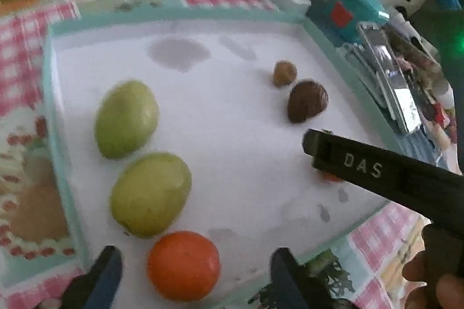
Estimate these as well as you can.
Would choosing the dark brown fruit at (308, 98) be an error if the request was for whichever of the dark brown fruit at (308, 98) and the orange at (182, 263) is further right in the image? No.
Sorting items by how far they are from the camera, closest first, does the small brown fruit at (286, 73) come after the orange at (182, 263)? Yes.
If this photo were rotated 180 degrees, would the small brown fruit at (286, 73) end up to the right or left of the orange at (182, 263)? Left.
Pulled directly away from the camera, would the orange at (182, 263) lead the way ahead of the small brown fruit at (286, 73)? No.
